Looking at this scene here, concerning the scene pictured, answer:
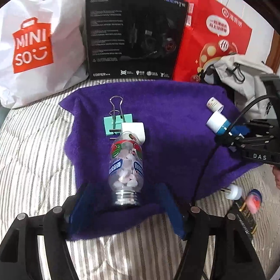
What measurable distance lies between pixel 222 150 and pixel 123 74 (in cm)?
26.9

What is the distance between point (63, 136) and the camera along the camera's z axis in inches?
7.30

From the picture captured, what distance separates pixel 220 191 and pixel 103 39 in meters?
0.346

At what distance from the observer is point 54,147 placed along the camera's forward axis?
0.561 feet

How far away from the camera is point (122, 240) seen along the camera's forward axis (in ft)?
0.372

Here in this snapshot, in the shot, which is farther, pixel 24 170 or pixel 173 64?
pixel 173 64

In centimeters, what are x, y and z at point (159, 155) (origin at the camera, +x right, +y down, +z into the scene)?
(2.7, 2.1, 17.8)

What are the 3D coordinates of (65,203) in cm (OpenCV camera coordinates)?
(-4.9, 4.2, 7.1)

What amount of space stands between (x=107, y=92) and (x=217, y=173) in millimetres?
221

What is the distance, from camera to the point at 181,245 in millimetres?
114

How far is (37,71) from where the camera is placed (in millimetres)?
162

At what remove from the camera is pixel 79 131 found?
149 mm

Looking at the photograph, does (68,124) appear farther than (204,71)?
No

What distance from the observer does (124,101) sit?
9.03 inches

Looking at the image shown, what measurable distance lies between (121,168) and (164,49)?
0.280 m

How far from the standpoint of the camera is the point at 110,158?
0.142m

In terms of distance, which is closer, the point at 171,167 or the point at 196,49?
the point at 171,167
